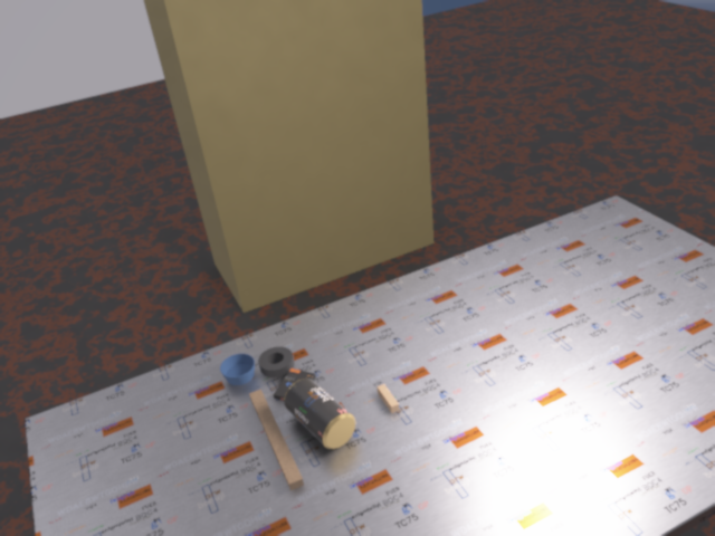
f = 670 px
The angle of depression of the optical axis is 34 degrees.
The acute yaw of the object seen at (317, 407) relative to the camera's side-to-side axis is 52 degrees.
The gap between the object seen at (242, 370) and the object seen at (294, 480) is 1.6in.
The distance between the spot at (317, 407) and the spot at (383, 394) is 5.2in.
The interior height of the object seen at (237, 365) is 0.8in.
